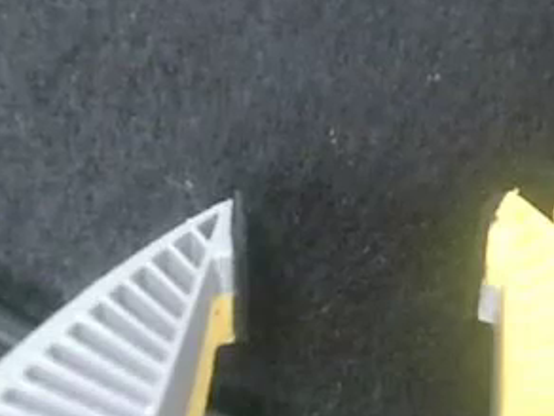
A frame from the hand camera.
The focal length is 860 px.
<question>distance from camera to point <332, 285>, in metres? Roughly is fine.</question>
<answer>0.13 m</answer>
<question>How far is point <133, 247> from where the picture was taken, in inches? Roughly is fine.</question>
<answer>5 in</answer>
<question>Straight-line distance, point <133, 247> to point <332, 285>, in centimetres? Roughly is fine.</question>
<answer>3 cm</answer>
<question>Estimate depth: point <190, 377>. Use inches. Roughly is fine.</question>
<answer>4 in</answer>
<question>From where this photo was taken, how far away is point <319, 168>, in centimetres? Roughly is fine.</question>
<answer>13 cm</answer>
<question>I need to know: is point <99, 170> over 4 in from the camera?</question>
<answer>yep</answer>
